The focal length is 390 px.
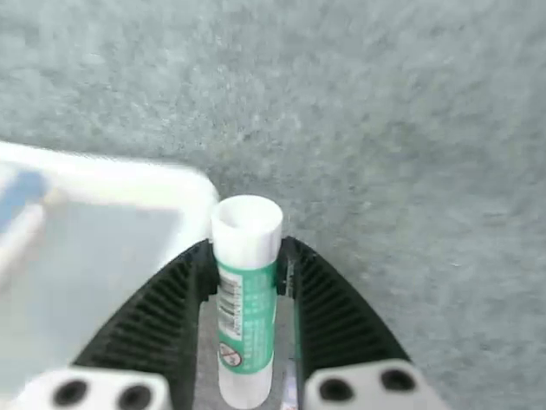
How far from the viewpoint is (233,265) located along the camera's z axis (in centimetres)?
13.0

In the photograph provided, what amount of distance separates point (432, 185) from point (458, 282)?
0.175ft

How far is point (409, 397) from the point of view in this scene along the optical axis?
7.5cm

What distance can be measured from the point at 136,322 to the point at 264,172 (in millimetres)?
104

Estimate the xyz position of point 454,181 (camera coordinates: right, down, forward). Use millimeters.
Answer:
(84, -11, 184)

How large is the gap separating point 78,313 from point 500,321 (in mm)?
223

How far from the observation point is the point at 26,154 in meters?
0.187

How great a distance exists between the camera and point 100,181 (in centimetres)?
18.8

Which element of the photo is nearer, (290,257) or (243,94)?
(290,257)

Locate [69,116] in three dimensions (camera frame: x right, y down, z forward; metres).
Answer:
(-0.094, -0.041, 0.181)

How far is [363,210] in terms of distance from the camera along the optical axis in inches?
7.48

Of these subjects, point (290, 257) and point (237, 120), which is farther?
point (237, 120)

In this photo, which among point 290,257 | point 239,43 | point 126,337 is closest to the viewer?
point 126,337

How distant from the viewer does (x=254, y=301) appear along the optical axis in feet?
0.450

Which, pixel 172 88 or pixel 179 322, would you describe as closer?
pixel 179 322

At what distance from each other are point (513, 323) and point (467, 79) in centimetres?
12.8

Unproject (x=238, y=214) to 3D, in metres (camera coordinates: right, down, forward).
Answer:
(-0.013, 0.004, 0.144)

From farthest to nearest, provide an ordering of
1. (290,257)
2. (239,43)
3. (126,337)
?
(239,43) → (290,257) → (126,337)

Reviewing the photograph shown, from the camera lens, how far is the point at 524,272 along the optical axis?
19.7 cm

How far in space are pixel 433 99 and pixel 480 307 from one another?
11.0 centimetres

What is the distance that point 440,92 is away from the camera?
6.76 inches

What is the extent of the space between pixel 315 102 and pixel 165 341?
0.123 metres

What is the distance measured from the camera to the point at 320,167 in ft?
0.605
